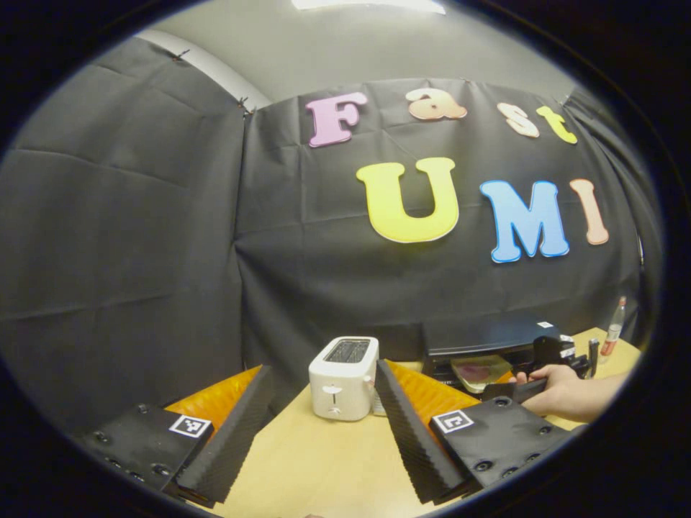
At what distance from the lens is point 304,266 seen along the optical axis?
0.797 meters

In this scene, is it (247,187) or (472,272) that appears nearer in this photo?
(472,272)

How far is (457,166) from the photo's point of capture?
718mm

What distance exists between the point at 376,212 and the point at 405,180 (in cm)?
18.4

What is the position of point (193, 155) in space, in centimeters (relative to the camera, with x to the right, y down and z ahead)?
(-57.6, -47.1, 66.6)

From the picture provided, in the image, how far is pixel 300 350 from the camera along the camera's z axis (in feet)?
2.635

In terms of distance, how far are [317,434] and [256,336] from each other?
56.5 centimetres

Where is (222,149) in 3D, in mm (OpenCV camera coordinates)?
(-541, -579, 830)

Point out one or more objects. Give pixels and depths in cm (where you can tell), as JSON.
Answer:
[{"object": "white toaster", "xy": [344, 378], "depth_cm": 39.4}, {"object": "oven", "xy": [489, 338], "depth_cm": 39.9}, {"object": "plate", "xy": [479, 370]}, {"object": "bottle", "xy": [613, 331]}, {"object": "wooden table", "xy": [317, 460]}]

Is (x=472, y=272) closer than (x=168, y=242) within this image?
No

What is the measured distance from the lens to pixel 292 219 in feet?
2.742

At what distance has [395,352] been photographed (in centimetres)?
72.4

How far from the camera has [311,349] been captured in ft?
2.641

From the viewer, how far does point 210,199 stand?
2.413ft

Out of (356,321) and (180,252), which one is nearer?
(180,252)

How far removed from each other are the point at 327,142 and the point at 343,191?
1.053ft

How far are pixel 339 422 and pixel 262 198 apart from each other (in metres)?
0.922

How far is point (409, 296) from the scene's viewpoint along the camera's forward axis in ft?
2.337
